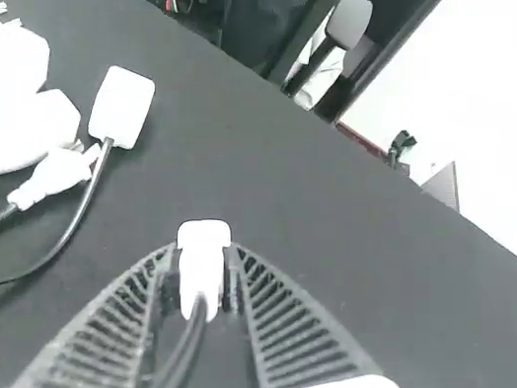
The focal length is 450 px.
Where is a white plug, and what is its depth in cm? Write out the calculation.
Pixel: (202, 278)
Endpoints: (179, 270), (223, 270)
Span in pixels = 223 − 179 = 44 px
Physical span ≈ 1.2 cm
Depth = focal length × physical span ÷ span in pixels = 450 × 1.2 ÷ 44 = 12.3 cm
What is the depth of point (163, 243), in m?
0.243
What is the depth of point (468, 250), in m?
0.376
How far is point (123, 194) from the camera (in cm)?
25.1
